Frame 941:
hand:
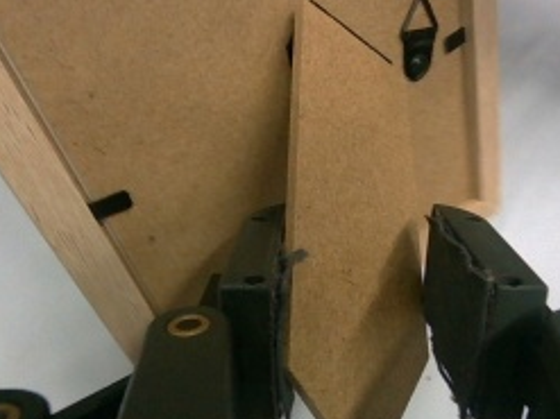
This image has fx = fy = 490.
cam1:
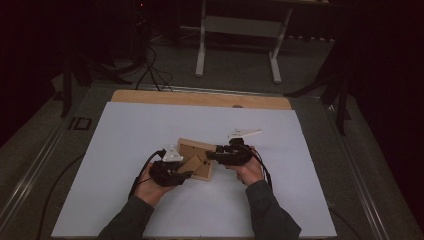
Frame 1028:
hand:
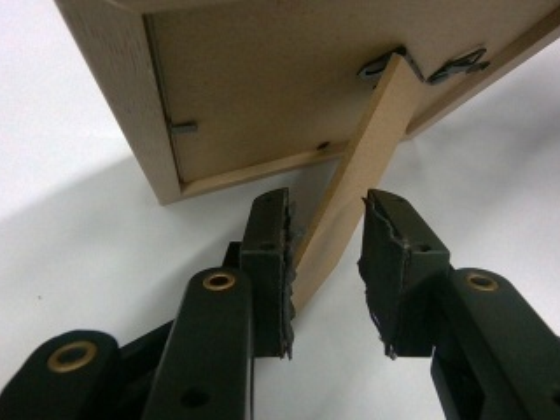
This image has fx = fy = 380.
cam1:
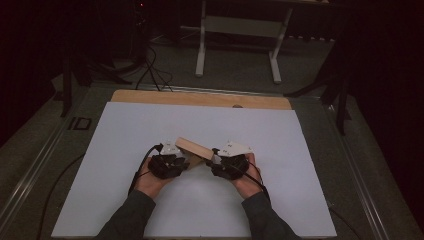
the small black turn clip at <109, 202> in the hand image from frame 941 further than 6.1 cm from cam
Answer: yes
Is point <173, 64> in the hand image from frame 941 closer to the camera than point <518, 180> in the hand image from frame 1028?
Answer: yes
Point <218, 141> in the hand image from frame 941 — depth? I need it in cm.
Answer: ~10.8 cm
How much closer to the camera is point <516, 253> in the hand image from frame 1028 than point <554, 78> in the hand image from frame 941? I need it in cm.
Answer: 5.7 cm
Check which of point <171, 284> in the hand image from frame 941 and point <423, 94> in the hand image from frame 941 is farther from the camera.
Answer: point <423, 94> in the hand image from frame 941
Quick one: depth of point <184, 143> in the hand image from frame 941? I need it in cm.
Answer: ~10.4 cm
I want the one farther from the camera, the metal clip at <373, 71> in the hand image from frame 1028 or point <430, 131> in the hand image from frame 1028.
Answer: point <430, 131> in the hand image from frame 1028
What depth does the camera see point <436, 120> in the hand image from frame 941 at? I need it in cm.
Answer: ~16.1 cm
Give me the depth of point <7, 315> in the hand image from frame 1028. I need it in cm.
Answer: ~12.9 cm
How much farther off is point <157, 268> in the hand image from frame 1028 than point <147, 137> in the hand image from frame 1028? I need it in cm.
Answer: ~5.3 cm
